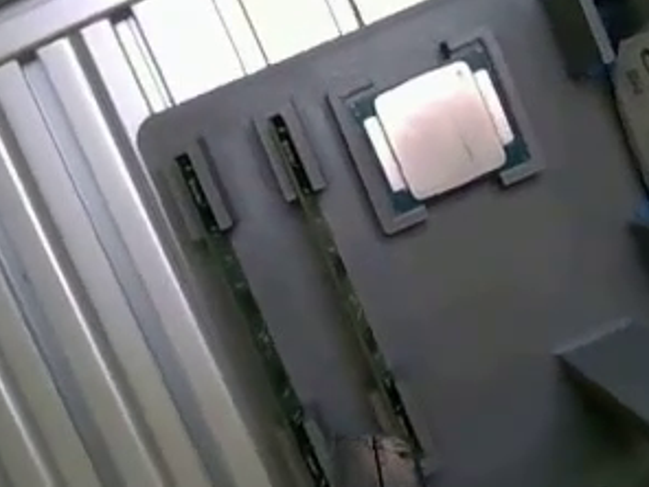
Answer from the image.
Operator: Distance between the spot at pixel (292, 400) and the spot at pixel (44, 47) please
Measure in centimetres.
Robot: 17 cm.
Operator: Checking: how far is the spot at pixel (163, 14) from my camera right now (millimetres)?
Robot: 328 mm.
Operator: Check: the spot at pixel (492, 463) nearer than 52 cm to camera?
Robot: Yes.
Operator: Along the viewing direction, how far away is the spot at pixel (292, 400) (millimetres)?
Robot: 330 mm.
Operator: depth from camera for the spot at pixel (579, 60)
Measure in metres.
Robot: 0.31 m.
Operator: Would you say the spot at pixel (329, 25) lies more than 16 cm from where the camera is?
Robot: Yes.
